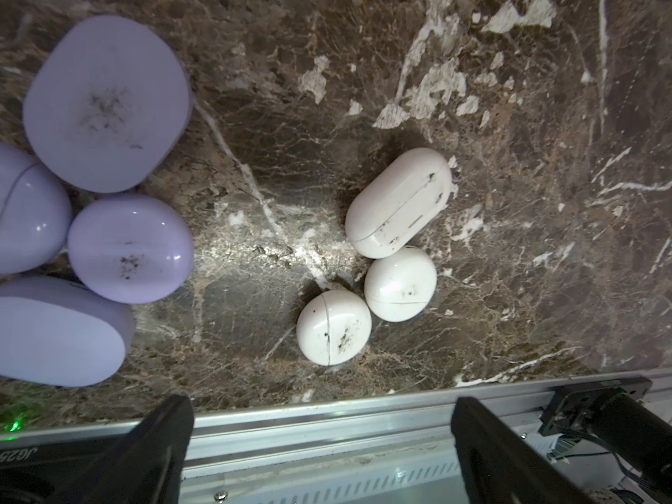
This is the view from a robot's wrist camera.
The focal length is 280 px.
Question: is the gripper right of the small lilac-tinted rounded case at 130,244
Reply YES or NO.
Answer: YES

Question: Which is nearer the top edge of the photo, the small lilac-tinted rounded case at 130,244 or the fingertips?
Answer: The small lilac-tinted rounded case at 130,244 is closer to the top edge than the fingertips.

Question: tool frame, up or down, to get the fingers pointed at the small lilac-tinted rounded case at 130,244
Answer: In the gripper frame, the vertical direction toward the small lilac-tinted rounded case at 130,244 is up.

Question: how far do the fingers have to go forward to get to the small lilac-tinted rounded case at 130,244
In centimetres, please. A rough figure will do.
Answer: The small lilac-tinted rounded case at 130,244 is 5 cm ahead.

